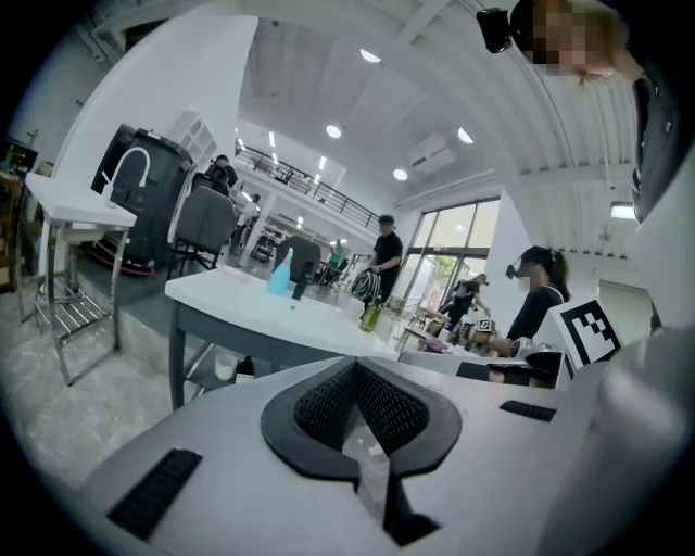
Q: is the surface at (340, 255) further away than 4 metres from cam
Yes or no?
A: Yes
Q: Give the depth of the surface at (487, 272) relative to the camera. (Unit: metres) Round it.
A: 3.0 metres
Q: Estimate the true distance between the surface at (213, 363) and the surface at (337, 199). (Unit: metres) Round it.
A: 6.9 metres
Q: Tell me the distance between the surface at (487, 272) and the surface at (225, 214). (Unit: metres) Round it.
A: 4.4 metres
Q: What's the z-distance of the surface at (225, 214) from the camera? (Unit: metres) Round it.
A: 1.0 metres
